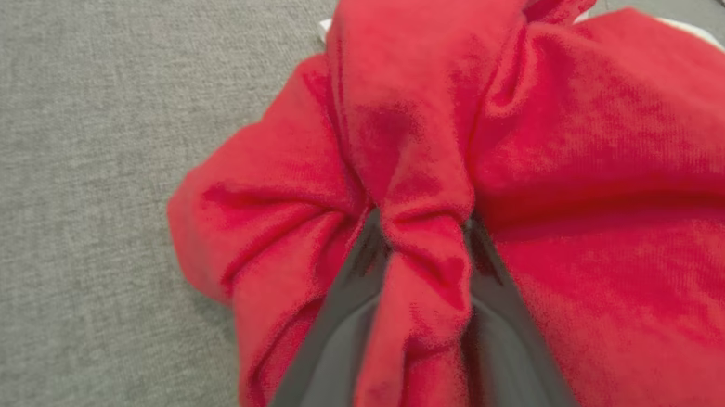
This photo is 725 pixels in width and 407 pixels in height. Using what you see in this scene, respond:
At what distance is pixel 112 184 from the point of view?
0.113m

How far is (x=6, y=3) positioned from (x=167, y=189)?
0.074 m

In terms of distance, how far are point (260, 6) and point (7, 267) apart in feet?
0.337

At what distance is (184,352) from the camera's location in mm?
99

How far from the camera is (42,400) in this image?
89 mm

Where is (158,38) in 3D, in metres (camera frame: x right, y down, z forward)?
(-0.058, -0.047, 0.134)

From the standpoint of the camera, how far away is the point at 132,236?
4.25 inches

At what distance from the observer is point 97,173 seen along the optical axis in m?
0.113

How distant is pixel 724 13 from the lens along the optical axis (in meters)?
0.266

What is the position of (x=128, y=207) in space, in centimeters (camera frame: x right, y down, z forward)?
(-5.4, 0.1, 11.1)

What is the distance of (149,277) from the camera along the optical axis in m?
0.105

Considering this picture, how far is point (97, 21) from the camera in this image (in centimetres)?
13.2

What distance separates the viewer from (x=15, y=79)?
12.0cm

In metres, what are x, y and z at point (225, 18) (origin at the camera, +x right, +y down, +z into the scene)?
(-0.043, -0.058, 0.145)

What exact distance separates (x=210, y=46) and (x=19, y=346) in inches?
3.51

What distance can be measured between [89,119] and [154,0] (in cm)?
4.6
